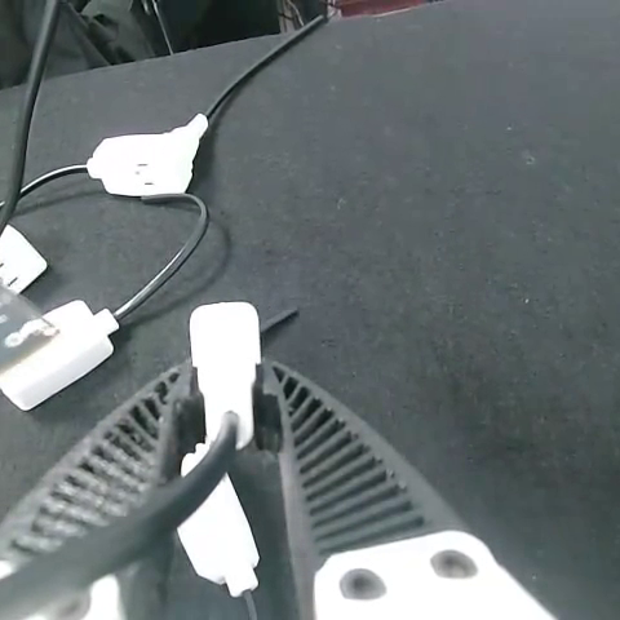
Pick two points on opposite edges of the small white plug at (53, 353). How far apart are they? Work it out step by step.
True size ≈ 5.4 cm
Edge pixels: (4, 392), (107, 312)
Apparent size = √((107 − 4)² + (392 − 312)²) = 130 px
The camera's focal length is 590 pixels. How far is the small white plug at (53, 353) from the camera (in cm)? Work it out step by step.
Distance from the camera = focal length × true size ÷ apparent size = 590 × 5.4 ÷ 130 = 24.5 cm
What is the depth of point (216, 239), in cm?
30.1
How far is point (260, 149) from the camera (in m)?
0.336
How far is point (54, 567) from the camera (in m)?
0.074
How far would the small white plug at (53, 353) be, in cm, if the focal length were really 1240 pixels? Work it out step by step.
Distance from the camera = focal length × true size ÷ apparent size = 1240 × 5.4 ÷ 130 = 51.5 cm
